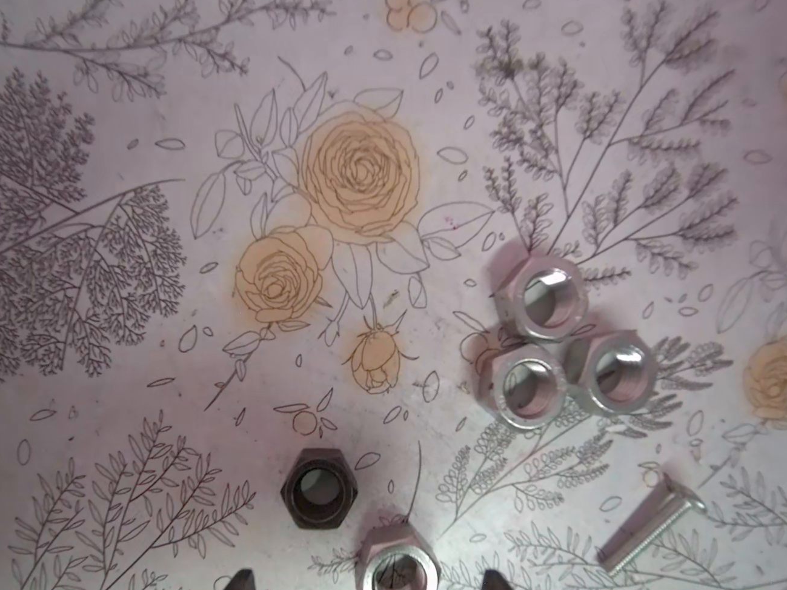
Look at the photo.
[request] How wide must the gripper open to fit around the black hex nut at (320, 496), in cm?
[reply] approx. 2cm
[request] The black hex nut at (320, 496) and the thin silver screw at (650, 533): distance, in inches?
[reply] approx. 4in
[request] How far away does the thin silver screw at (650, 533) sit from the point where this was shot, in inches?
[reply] approx. 5in
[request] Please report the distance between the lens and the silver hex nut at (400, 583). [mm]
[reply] approx. 130mm
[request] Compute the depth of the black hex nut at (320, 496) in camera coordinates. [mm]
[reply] approx. 126mm
